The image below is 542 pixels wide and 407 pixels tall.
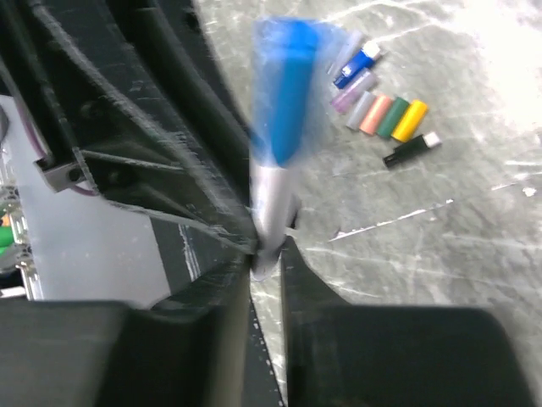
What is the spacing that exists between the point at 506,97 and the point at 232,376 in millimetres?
238

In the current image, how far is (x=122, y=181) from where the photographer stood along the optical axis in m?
0.142

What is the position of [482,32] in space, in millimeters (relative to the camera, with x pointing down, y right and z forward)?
(-114, 138, 222)

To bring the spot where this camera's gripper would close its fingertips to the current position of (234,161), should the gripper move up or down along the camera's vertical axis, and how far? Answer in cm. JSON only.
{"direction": "up", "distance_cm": 3.3}

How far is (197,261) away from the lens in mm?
382

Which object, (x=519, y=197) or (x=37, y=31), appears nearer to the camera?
(x=37, y=31)

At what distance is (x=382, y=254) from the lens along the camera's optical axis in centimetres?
26.9

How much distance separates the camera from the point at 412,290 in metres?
0.258

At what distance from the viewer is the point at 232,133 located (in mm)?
116

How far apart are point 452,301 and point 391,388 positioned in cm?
25.0

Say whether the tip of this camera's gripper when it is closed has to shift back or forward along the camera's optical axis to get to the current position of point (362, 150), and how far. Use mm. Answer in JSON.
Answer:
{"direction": "forward", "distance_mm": 123}

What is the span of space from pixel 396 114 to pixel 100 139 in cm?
20.1

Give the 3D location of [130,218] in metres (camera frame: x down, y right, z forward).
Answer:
(0.022, -0.197, 0.448)

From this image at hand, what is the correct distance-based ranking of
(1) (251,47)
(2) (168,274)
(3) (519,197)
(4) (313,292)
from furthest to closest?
(2) (168,274), (1) (251,47), (3) (519,197), (4) (313,292)

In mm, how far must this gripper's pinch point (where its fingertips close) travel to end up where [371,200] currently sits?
148

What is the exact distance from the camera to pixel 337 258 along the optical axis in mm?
291

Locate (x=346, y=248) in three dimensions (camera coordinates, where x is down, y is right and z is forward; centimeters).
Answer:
(4.0, 5.9, 28.5)

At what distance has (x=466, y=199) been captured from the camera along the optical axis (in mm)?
233

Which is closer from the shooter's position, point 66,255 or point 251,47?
point 251,47

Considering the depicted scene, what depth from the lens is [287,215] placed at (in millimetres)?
111

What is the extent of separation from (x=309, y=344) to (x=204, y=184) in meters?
0.080

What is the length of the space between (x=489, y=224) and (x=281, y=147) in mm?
203

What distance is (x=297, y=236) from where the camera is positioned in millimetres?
311

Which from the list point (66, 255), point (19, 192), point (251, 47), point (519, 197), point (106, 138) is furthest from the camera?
point (19, 192)

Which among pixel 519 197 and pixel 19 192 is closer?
pixel 519 197

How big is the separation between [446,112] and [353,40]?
0.096 m

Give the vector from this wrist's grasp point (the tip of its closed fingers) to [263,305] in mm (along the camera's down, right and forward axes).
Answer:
(87, -8, 189)
